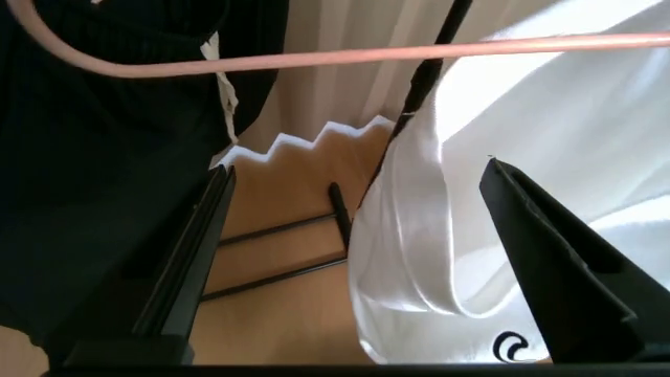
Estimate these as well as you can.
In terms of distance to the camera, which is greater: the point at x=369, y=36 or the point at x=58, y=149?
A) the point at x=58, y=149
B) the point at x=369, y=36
B)
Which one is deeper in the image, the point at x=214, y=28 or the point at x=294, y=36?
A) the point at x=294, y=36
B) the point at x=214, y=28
A)
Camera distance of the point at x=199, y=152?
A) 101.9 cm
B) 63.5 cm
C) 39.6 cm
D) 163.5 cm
C)
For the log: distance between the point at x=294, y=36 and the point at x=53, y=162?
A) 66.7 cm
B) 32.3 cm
A)
